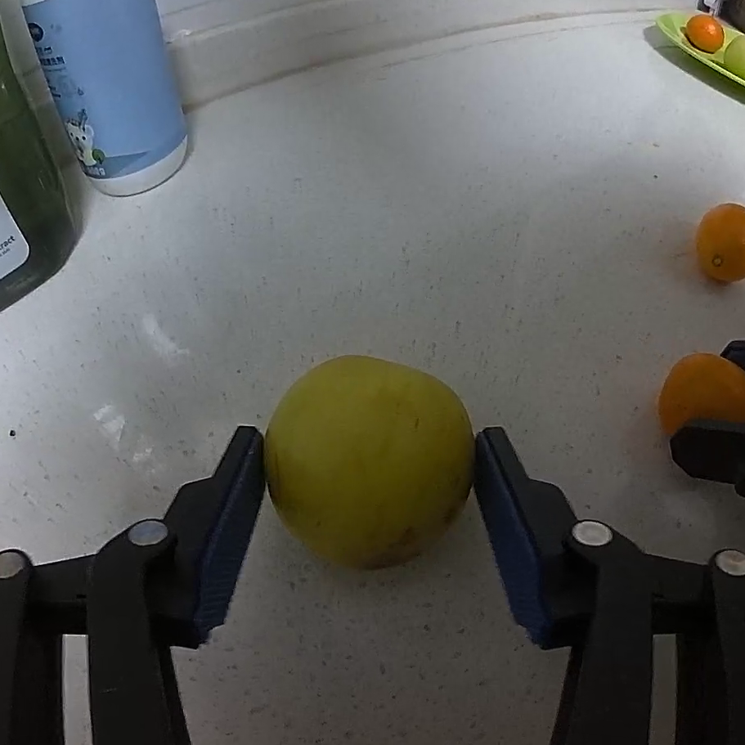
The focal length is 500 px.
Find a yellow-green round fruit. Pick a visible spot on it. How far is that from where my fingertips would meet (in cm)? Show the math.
Where the fingertips would meet: pixel (368, 441), depth ≈ 13.1 cm
Yellow-green round fruit: pixel (367, 442), depth ≈ 9.5 cm
Forward = object depth − fingertip depth = 9.5 − 13.1 = -3.6 cm
Right of the fingertips ≈ 0.0 cm
Down from the fingertips ≈ -0.9 cm
Straight-line distance = √(forward² + right² + down²) = √((-3.6)² + 0.0² + (-0.9)²) = 3.7 cm
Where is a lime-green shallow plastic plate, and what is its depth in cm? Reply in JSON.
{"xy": [676, 37], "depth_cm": 35.7}
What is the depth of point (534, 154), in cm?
23.9
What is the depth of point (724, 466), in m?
0.10
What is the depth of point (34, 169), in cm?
17.2
